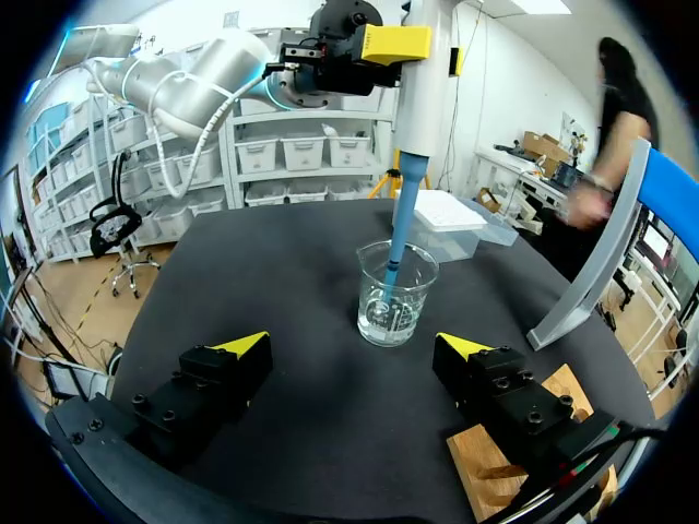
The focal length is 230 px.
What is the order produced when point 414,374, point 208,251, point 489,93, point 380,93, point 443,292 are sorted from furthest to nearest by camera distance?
point 489,93 > point 380,93 > point 208,251 > point 443,292 > point 414,374

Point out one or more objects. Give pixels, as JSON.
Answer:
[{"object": "beaker", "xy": [391, 293]}]

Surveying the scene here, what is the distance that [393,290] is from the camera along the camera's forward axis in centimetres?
16.1

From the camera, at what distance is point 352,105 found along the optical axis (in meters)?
1.321

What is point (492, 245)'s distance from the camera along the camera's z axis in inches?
14.62

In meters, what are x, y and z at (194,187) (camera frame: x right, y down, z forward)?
(-1.148, -0.491, 1.329)

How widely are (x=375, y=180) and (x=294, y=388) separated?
1.970 meters

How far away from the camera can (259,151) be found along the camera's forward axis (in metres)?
1.334

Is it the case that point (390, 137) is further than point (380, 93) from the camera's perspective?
Yes

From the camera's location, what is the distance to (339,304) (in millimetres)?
249

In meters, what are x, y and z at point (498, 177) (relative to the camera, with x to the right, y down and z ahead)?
(1.810, -0.970, 2.353)

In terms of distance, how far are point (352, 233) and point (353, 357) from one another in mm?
223

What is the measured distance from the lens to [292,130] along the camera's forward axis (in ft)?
5.251

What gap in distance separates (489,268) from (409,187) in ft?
0.835

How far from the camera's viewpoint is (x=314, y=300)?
0.251 metres

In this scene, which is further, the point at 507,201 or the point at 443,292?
the point at 507,201

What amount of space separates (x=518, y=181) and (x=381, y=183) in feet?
7.230

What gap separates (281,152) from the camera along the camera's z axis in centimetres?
148.2
